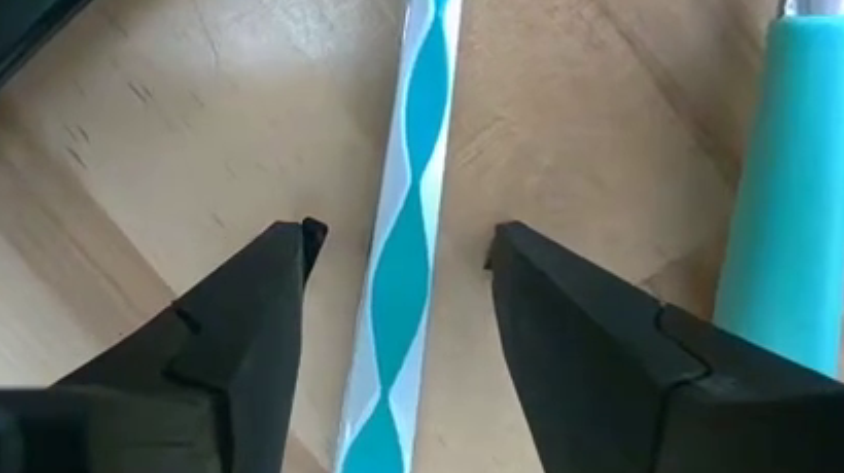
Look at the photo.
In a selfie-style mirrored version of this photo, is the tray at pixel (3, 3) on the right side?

Yes

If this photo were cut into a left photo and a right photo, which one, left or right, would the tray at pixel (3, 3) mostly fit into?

Left

